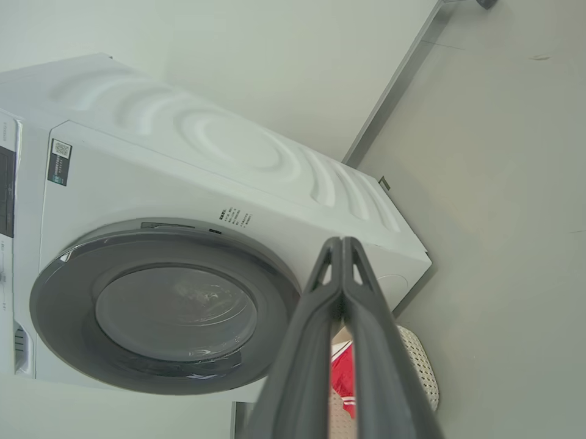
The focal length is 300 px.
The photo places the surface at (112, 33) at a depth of 825 millimetres.
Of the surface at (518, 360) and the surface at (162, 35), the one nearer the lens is the surface at (518, 360).
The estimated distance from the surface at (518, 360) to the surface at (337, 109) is 836 millimetres.
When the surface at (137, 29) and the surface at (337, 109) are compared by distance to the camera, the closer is the surface at (137, 29).
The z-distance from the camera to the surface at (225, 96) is 948 millimetres.
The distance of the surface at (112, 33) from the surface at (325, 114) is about 590 millimetres.
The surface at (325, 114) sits 984 millimetres from the camera.
